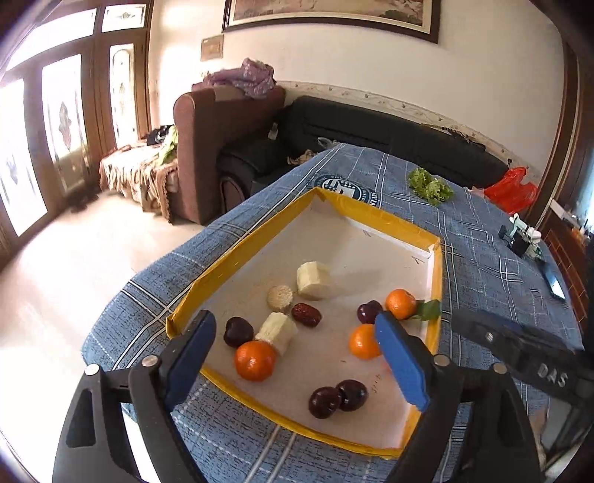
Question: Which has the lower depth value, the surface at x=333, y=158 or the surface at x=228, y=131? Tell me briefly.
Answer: It's the surface at x=333, y=158.

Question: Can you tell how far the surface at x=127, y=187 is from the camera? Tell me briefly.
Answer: Approximately 5.2 ft.

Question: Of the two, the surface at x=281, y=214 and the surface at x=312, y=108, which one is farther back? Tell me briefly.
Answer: That's the surface at x=312, y=108.

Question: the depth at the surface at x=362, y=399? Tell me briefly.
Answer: Depth: 0.5 ft.

